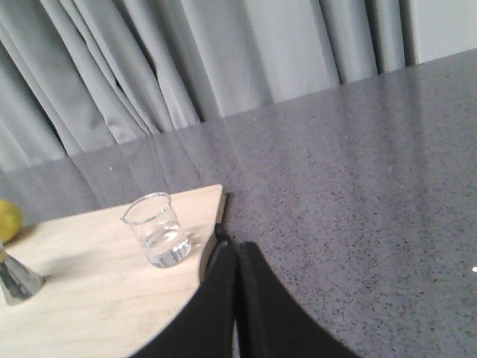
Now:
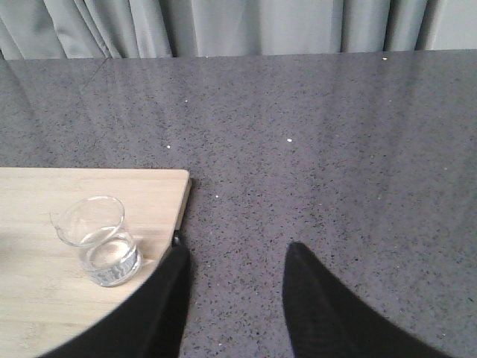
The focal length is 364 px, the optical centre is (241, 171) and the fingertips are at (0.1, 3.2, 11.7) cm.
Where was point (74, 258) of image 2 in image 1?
[138, 256]
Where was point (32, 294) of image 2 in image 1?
[107, 285]
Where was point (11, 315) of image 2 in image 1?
[93, 300]
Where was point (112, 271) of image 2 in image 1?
[171, 255]
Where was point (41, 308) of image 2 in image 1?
[115, 291]
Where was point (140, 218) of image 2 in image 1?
[187, 221]
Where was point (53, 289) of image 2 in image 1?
[123, 278]
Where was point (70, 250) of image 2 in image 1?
[134, 252]
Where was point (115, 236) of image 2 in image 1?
[168, 228]
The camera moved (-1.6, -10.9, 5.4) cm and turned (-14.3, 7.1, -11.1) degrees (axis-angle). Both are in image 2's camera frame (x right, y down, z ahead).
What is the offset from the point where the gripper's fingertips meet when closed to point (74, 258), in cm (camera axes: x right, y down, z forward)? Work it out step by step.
Same point in image 1: (138, 256)
Lens distortion: small
Corrected for the turn = (138, 256) rotated by (14.3, -7.1, 11.1) degrees = (84, 140)
Parallax in y = 140 - 258 = -118 px
Pixels from centre = 140 - 171 = -31 px
Depth = (focal length · move down - pixels from centre · move ahead) / parallax = (364 · (-10.9) - (-31) · 5.4) / (-118) = (-3967.6 - (-167.4)) / (-118) = -3800.2 / (-118) = 32.2 cm
Right of the camera ≈ -14.6 cm
Down from the camera ≈ 7.6 cm
From the fingertips = (right, down, depth) - fingertips = (-14.6, 7.6, 32.2) - (0.1, 3.2, 11.7) = (-14.7, 4.4, 20.5) cm
If I closed now, would that point be between the fingertips? no
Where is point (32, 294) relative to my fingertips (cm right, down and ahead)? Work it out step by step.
Same point in image 1: (107, 285)
Lens distortion: small
Corrected for the turn = (107, 285) rotated by (14.3, -7.1, 11.1) degrees = (48, 162)
Parallax in y = 162 - 294 = -132 px
Pixels from centre = 162 - 171 = -9 px
Depth = (focal length · move down - pixels from centre · move ahead) / parallax = (364 · (-10.9) - (-9) · 5.4) / (-132) = (-3967.6 - (-48.6)) / (-132) = -3919 / (-132) = 29.7 cm
Right of the camera ≈ -16.8 cm
Down from the camera ≈ 10.0 cm
From the fingertips = (right, down, depth) - fingertips = (-16.8, 10.0, 29.7) - (0.1, 3.2, 11.7) = (-16.9, 6.8, 18.0) cm
If I closed now, would that point be between the fingertips? no
